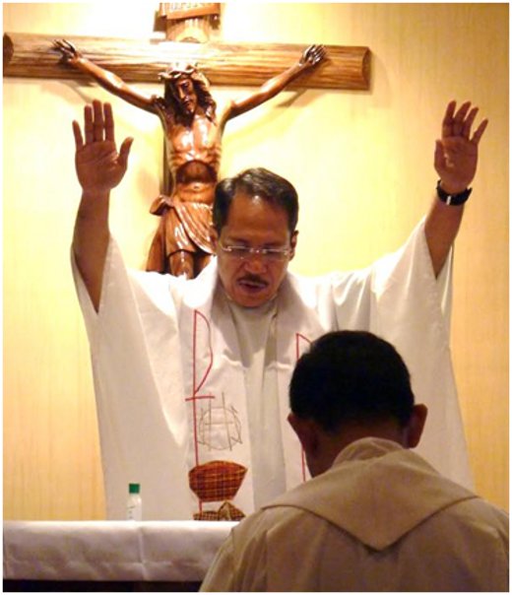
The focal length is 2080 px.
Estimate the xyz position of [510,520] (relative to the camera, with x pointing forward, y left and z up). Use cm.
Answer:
(314, -38, -34)

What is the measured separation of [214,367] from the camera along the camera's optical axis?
5863 millimetres

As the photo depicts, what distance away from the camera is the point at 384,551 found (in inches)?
120

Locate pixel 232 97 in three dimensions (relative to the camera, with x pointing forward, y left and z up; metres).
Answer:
(8.65, 0.10, 0.83)

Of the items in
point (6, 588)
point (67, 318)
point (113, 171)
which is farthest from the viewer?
point (67, 318)

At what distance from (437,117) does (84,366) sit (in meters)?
1.83

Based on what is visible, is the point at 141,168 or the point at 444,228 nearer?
the point at 444,228

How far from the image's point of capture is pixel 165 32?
8646 millimetres

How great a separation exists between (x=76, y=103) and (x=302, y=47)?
0.96m

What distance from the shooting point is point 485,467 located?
8.37 meters

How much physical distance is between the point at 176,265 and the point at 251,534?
4.79 m

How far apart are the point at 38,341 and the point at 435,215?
9.95 feet

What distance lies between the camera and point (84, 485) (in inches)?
323

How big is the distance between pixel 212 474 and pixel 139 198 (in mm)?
2981

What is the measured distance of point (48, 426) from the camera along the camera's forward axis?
8.26m

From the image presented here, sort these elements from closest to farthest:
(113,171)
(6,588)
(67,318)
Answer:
(6,588), (113,171), (67,318)

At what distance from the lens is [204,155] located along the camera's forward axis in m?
8.12

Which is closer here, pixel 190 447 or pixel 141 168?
pixel 190 447

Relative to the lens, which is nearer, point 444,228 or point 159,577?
point 159,577

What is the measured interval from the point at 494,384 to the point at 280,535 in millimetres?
5510

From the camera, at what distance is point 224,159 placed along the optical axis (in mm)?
8634

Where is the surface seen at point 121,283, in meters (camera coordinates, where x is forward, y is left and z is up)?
(5.73, 0.37, 0.04)

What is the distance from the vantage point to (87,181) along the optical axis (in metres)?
5.44
